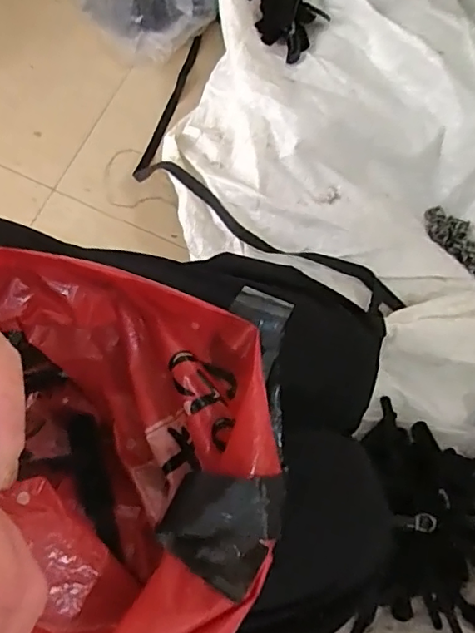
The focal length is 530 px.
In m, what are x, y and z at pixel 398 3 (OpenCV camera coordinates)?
(0.194, -0.396, 0.702)

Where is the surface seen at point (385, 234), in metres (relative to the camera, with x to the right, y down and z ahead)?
(0.159, -0.094, 0.626)

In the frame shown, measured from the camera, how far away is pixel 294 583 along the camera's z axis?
30.5cm

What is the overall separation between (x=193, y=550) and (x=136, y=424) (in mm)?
86

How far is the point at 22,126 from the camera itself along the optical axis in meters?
0.783

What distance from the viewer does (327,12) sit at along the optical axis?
693 millimetres

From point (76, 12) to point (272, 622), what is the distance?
92.8 centimetres

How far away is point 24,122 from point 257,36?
37.6cm

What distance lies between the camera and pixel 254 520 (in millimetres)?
228

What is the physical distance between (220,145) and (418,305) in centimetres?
30.4

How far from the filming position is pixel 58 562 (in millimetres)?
251

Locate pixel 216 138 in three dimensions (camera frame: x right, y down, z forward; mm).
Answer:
(-33, -229, 679)

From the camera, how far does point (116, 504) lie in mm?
285

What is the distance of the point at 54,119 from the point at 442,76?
0.541 metres

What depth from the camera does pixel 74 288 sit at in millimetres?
285

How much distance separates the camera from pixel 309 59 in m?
0.665

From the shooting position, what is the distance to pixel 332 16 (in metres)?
0.695

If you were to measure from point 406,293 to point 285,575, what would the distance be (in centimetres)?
37.7
